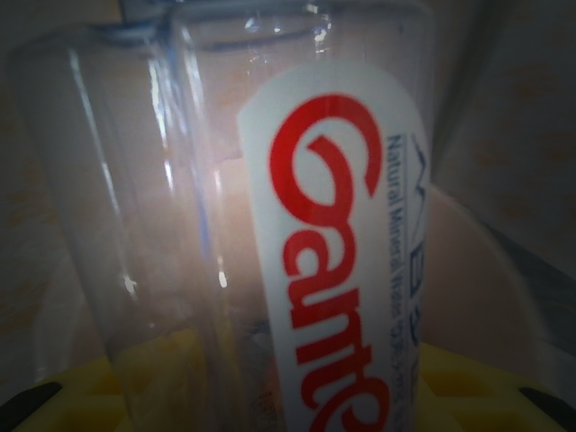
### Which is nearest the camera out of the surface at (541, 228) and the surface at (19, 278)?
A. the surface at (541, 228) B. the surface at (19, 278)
B

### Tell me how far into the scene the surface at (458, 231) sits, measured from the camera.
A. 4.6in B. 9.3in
B

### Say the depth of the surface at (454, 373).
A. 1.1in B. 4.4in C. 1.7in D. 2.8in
D

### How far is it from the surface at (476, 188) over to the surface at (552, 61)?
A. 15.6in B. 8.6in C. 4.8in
B

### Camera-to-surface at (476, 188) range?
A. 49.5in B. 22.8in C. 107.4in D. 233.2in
B

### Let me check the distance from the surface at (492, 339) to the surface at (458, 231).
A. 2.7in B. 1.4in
A

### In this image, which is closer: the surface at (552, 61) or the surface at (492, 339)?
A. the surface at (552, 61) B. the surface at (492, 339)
B

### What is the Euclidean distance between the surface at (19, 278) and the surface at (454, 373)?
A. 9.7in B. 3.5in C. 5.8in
A

